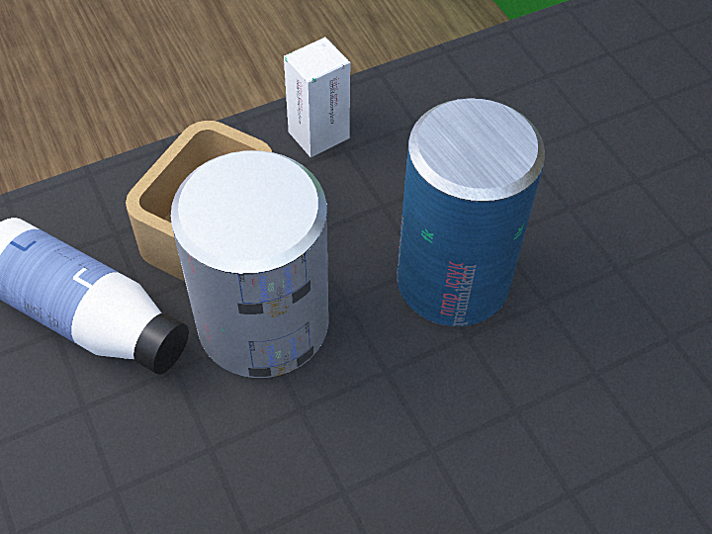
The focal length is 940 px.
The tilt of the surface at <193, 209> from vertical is 90°.
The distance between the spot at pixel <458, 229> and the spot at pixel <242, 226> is 4 inches.
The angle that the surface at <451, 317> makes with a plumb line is 0°.
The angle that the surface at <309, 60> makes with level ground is 0°.
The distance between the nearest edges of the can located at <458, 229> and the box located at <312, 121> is 4 inches.
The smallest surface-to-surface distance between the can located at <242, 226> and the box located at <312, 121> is 4 inches.
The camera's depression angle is 55°.
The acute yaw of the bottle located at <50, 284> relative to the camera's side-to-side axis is 31°.
